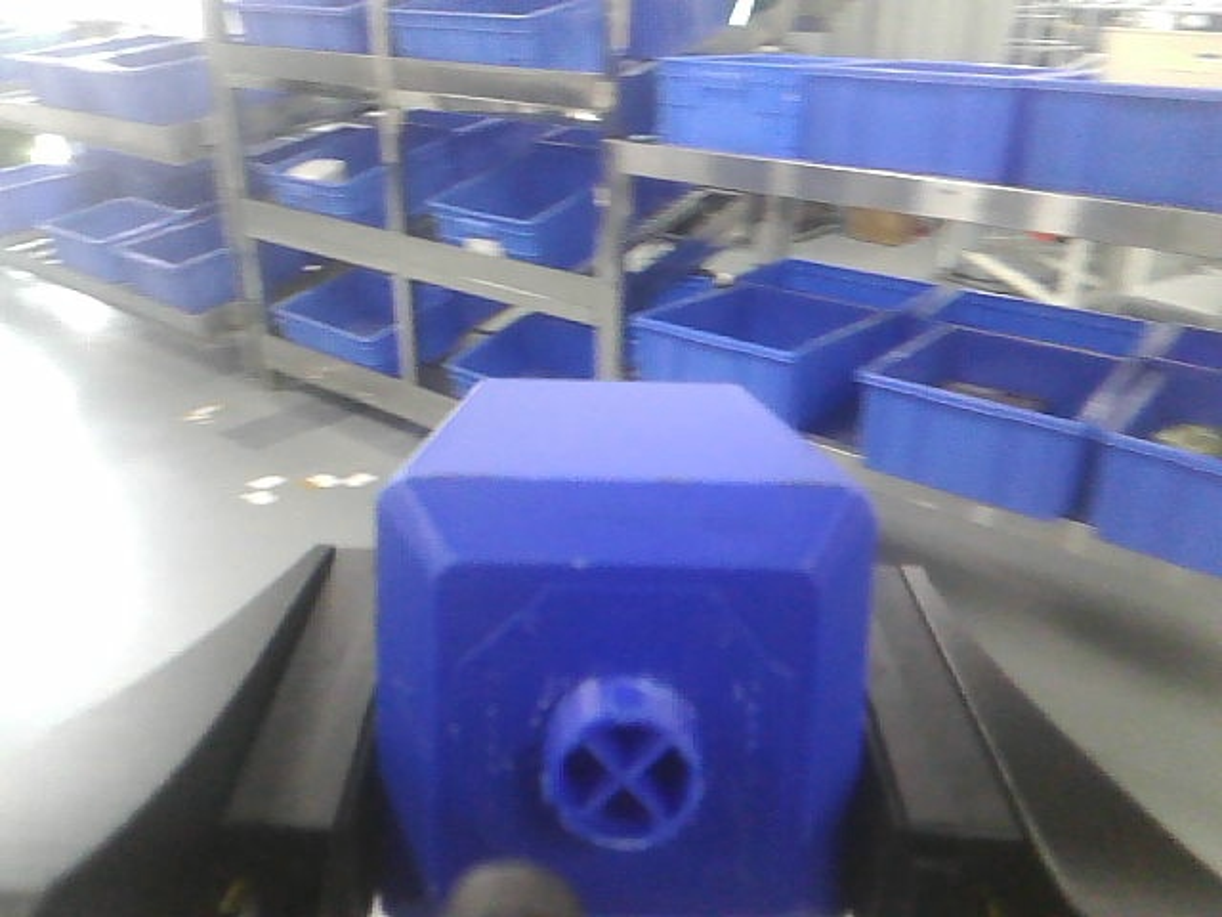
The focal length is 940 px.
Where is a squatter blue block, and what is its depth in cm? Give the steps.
Location: (621, 537)
Edges: (377, 643), (866, 655)
Apparent span = sqrt((866 - 377)**2 + (655 - 643)**2) = 489 px
True span ~ 4.3 cm
Distance = focal length * true span / apparent span = 940 * 4.3 / 489 = 8.3 cm
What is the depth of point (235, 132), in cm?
247.8
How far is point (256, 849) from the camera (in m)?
0.076
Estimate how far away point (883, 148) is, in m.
1.564
